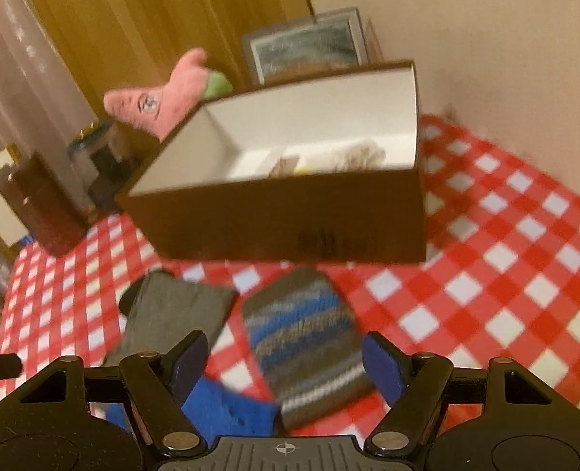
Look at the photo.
> How far apart are the pink star plush at (162, 99) and the brown box at (286, 218) in real space, point to point? Report lengths in inches. Tell me briefly.
~15.5 inches
> Between pixel (436, 345) and pixel (94, 24), what's the distance? Report lengths in inches. Tell me briefly.
Straight line: 28.4 inches.
> Find how much deeper pixel (62, 148) is than pixel (302, 365) in this image. Report lengths in inches. Answer in a sentence.
It's 40.8 inches farther away.
> Looking at this photo, what's the depth of pixel (243, 443)? Report lengths in inches. Tell me briefly.
Estimated at 2.2 inches.
> Tell me the distance from the camera to the pink star plush at (162, 99). Report lengths in inches. Answer in a sentence.
I'd estimate 22.4 inches.
